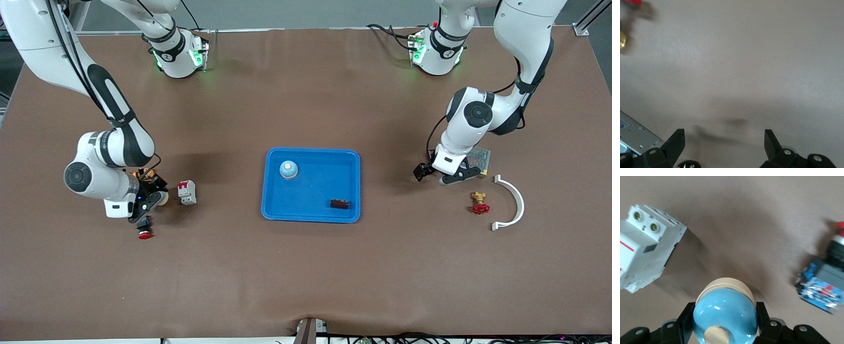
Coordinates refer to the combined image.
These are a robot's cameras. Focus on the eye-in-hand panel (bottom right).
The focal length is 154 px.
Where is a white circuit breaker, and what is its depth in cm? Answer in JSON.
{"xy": [639, 252], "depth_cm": 11.7}
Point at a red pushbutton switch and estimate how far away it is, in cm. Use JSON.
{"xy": [834, 275], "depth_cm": 13.1}
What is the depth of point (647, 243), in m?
0.12
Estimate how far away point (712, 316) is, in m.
0.12
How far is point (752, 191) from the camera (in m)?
0.15
